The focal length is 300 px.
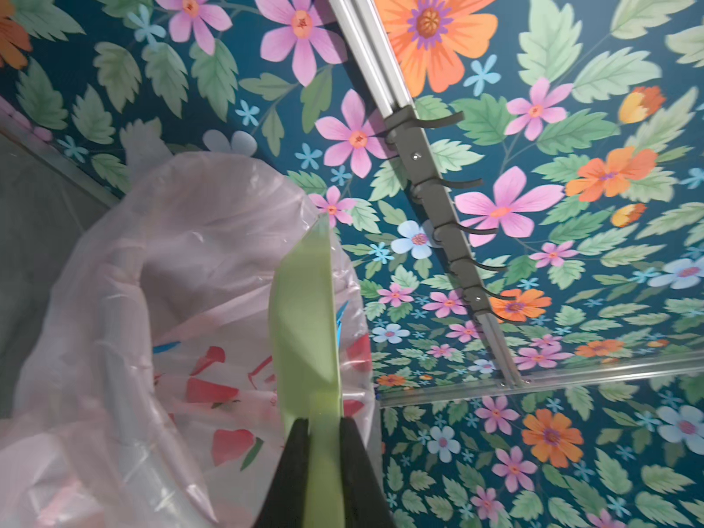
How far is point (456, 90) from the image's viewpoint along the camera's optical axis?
1.061ft

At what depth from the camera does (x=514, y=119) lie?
34.4cm

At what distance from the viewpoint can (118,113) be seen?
13.03 inches

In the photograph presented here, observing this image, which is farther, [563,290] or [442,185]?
[563,290]

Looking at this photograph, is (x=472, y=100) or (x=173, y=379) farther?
(x=472, y=100)

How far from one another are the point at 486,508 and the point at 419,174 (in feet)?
2.646

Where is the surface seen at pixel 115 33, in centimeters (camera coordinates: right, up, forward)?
(-23.6, 21.6, 27.6)

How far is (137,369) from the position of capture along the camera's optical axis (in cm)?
12.1

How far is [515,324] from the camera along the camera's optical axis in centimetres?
65.9

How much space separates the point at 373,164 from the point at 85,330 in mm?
342

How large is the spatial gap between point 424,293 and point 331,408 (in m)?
0.517

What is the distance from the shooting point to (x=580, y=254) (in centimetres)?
49.3

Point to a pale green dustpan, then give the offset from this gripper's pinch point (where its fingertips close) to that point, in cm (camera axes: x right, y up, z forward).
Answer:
(305, 329), offset (-0.8, 3.0, 1.2)

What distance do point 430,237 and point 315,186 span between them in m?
0.200

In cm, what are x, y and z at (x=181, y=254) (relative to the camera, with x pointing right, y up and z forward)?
(-18.9, 1.0, 31.1)

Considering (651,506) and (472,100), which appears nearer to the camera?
(472,100)

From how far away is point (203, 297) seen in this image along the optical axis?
346 millimetres

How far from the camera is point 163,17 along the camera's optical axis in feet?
0.889
